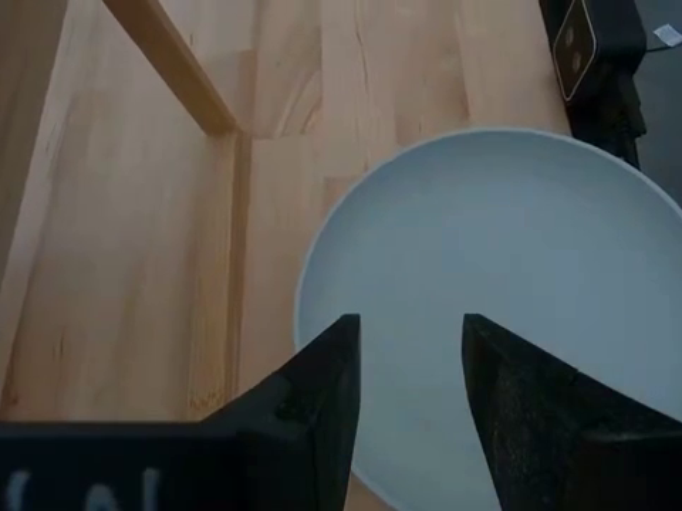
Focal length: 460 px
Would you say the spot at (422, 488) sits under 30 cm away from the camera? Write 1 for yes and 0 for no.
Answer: 1
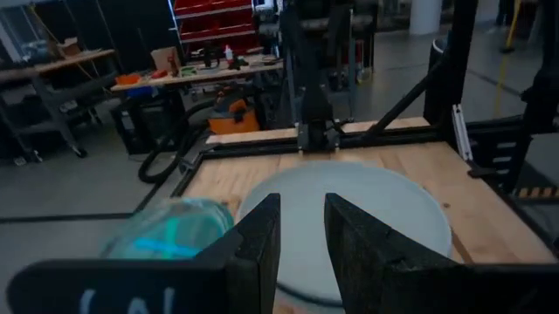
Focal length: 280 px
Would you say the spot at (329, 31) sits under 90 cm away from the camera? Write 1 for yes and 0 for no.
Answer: 1
